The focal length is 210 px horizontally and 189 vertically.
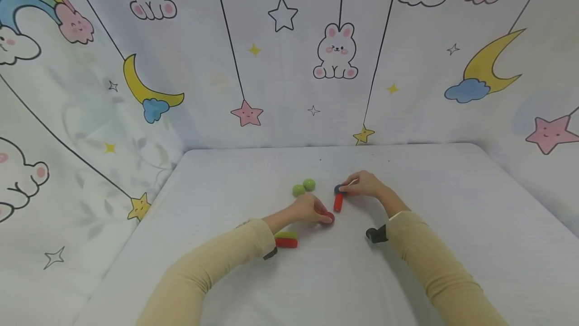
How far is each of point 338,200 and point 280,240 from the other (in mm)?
184

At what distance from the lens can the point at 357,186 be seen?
0.509m

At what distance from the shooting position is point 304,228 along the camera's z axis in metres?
0.503

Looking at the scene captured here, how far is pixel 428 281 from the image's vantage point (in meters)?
0.308

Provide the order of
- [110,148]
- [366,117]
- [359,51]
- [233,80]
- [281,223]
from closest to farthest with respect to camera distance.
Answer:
1. [281,223]
2. [110,148]
3. [359,51]
4. [233,80]
5. [366,117]

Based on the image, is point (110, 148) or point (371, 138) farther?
point (371, 138)

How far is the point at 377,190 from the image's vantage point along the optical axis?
18.15 inches

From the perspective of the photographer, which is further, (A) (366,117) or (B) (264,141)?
(B) (264,141)

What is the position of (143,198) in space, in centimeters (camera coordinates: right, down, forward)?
(-38.7, 10.6, 56.9)

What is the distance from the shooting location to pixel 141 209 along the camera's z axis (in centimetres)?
56.1

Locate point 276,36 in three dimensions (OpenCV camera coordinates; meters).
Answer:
(-0.027, -0.335, 0.507)

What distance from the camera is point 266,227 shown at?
0.364 m

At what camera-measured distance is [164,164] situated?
0.671 m

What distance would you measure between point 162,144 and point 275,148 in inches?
14.28

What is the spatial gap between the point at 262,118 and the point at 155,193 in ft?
1.326

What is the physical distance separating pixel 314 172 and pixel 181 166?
1.466ft

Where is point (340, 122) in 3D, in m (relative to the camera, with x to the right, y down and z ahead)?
(0.169, -0.143, 0.686)

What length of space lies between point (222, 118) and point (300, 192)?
36.9cm

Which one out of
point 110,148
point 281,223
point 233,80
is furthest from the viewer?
point 233,80

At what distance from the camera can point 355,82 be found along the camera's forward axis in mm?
589

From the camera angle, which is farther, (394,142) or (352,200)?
(394,142)

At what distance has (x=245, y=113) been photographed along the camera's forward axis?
67.4 cm

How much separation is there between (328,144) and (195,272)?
594 mm
